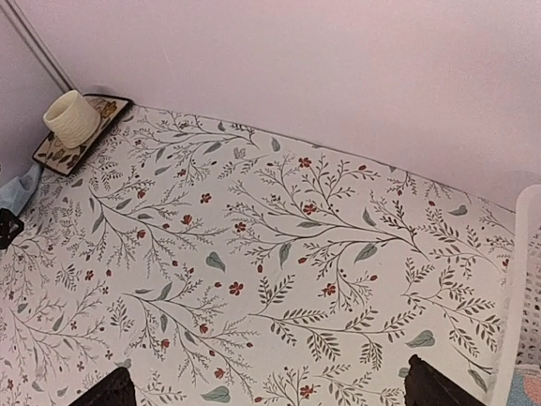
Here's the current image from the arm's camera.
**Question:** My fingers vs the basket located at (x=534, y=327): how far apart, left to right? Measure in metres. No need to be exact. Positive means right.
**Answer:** 0.30

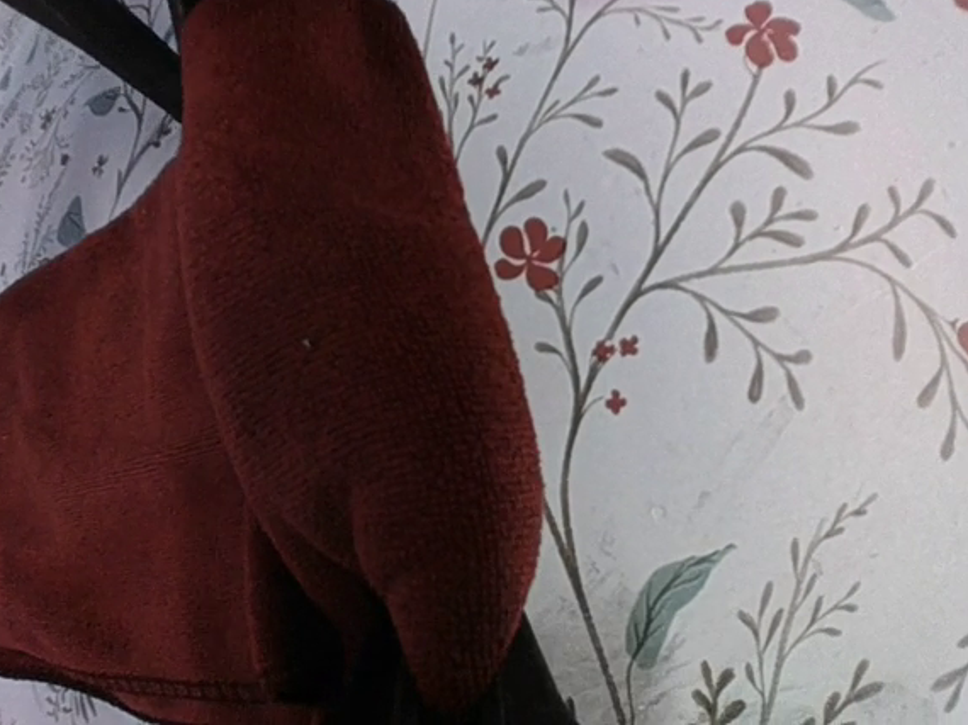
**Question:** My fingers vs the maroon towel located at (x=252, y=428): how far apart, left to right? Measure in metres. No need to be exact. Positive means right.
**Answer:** -0.03

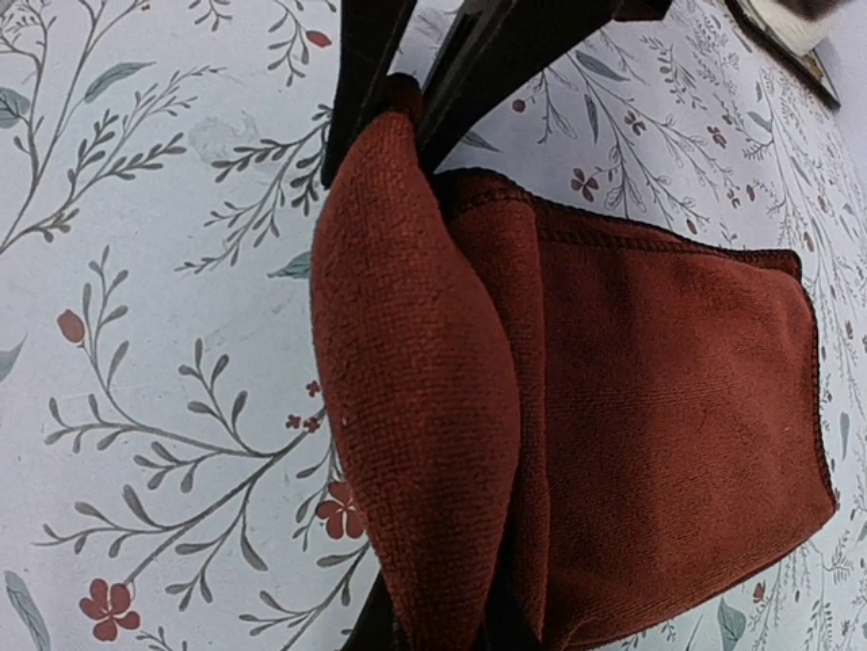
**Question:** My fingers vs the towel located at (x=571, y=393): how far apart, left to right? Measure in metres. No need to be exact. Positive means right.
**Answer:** 0.04

